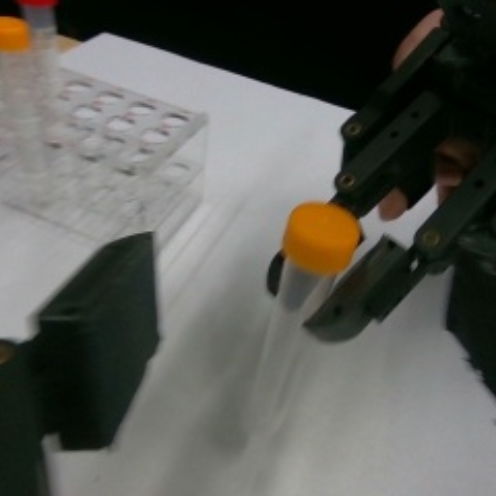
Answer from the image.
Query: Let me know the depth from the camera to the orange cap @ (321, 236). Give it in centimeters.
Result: That's 12.6 centimeters.
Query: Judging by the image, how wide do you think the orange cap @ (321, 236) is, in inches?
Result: Approximately 0.8 inches.
